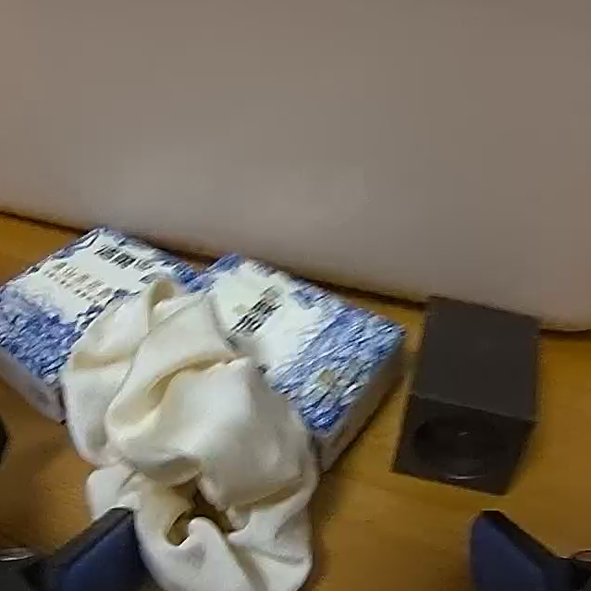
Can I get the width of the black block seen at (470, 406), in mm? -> 31
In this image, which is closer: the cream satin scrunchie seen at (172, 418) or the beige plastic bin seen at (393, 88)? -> cream satin scrunchie
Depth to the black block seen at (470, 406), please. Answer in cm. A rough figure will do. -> 16
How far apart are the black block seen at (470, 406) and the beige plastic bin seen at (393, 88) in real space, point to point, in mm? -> 82
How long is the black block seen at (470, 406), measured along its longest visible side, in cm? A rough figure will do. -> 5
